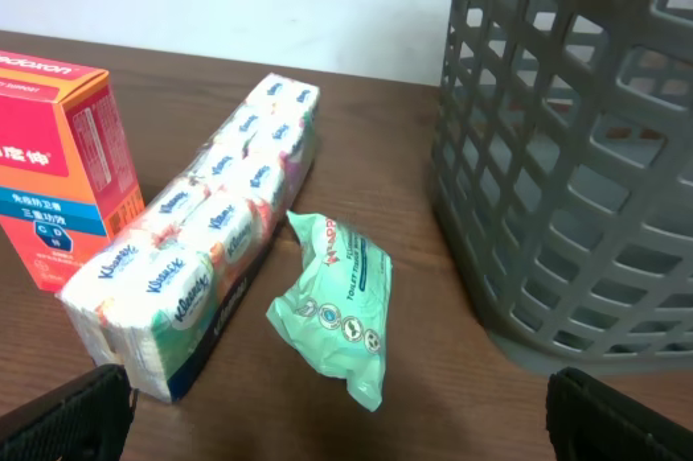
I'm trying to aim at the box seen at 25,111 — tell me the sideways and up/down shift. No need to be exact. left by 137 mm and up by 40 mm
Which way should I jog the tool to line it up with the long tissue pack seen at 152,296, left or right? left
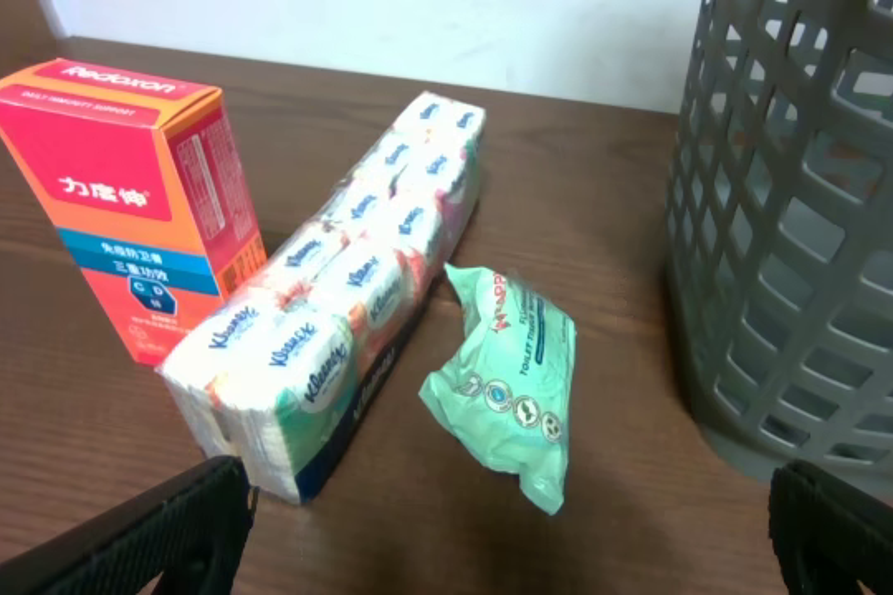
I'm trying to aim at the orange box seen at 118,139 — tell me the sideways and up/down shift. No need to be exact. left by 137 mm and up by 40 mm
Which way should I jog the tool to line it up with the long tissue pack seen at 276,371, left or right? left
